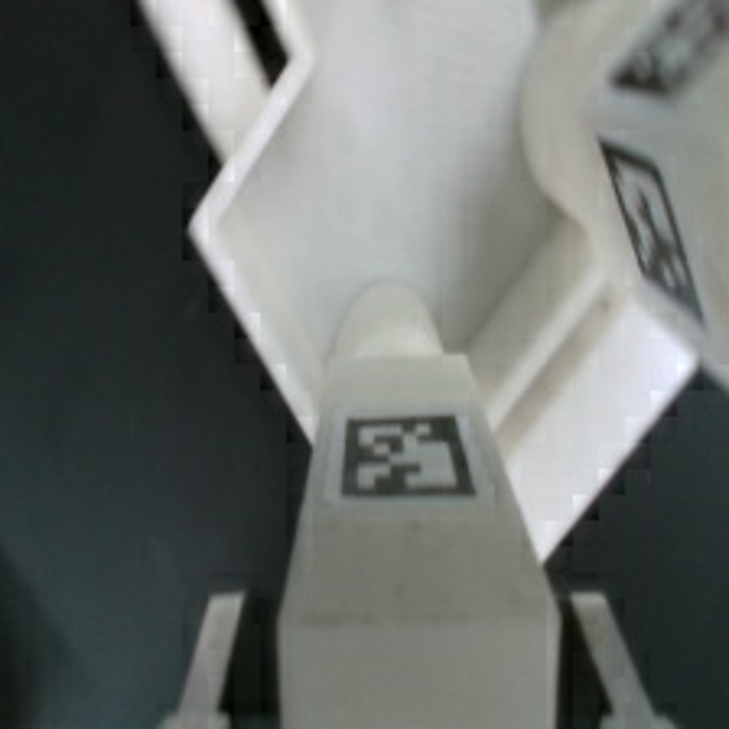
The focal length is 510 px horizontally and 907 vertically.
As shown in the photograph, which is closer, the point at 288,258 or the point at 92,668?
the point at 288,258

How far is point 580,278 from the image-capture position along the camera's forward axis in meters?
0.125

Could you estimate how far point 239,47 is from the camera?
12.5cm

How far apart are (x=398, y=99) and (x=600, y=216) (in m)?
0.056

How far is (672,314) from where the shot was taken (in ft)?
0.313

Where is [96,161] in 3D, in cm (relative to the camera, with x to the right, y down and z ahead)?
(-7.4, -3.0, 13.9)

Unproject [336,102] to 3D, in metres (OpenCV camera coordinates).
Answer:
(-0.009, -0.039, 0.139)

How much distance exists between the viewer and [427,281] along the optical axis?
5.91 inches

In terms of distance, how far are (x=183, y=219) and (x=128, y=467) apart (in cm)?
4.7

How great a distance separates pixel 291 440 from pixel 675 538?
12.9 cm

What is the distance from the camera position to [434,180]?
145mm

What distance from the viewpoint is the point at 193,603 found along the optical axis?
0.542 ft

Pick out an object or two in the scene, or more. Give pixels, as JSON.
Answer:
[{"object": "glossy white blocky plastic bar", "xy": [405, 571]}]

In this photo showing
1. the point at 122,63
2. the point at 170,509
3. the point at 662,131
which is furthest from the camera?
the point at 170,509

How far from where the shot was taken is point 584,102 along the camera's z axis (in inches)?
4.03

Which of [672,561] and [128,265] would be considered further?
[672,561]

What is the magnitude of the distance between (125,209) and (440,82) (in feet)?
0.291

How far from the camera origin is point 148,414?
15.3cm
